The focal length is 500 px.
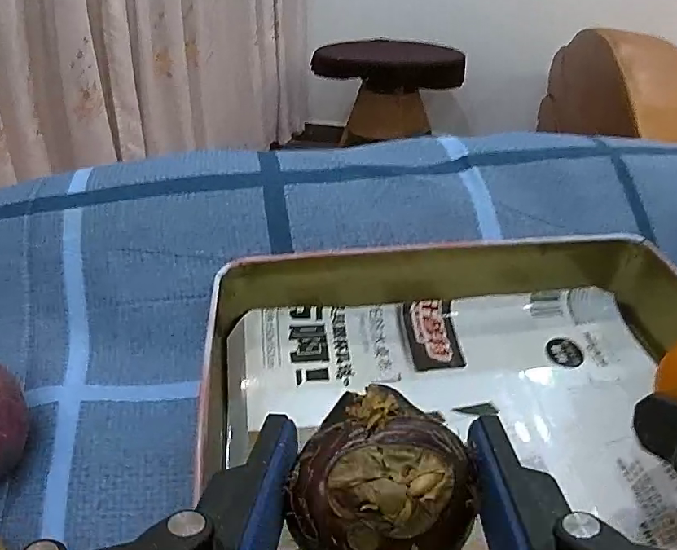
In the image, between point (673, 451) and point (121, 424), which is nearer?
point (673, 451)

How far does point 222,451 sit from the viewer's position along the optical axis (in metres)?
0.16

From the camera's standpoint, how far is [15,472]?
16.2cm

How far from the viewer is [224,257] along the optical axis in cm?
23.4

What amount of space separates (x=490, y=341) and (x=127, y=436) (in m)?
0.16

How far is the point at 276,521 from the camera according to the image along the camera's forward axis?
9.2 cm

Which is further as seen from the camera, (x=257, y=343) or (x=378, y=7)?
(x=378, y=7)

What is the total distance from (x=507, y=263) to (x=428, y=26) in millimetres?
2326

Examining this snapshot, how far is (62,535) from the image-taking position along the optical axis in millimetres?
141

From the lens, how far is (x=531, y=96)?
2.23 m

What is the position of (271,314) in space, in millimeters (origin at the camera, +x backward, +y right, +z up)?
(-218, -29, -17)

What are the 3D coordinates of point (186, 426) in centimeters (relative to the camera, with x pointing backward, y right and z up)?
(-18.8, -6.1, -6.0)

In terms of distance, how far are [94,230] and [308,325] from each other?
0.387 feet

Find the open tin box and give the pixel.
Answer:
(415, 261)

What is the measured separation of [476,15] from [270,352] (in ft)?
7.73

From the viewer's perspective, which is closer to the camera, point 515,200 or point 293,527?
point 293,527

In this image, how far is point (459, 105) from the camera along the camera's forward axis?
7.762ft

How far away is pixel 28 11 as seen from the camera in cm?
92.2

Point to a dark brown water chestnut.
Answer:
[382,497]

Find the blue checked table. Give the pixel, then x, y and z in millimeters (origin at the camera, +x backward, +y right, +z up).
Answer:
(89, 261), at (-225, -123, 8)
